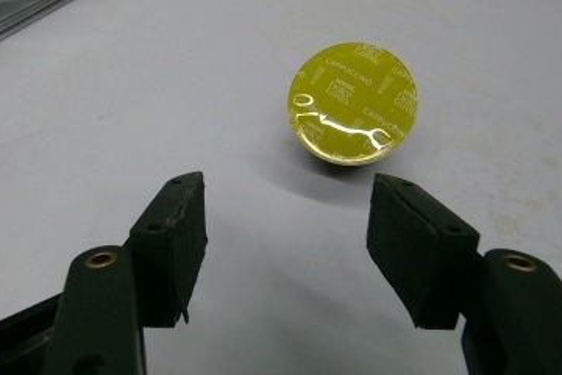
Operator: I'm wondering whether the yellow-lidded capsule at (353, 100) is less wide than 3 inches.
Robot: yes
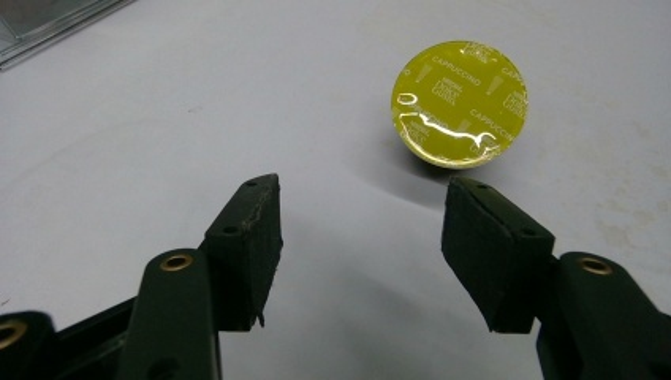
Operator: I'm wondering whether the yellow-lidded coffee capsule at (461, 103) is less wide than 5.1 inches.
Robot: yes
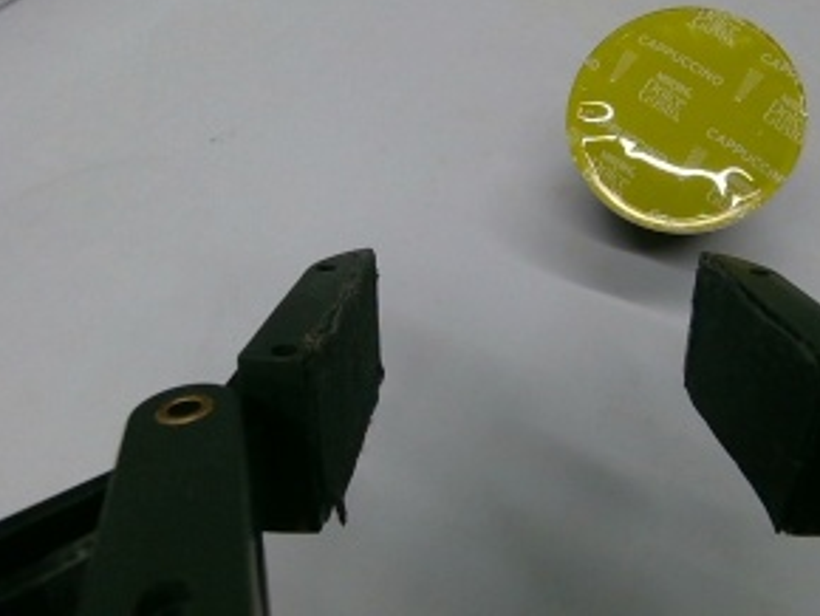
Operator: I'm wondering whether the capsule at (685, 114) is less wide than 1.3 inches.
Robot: no
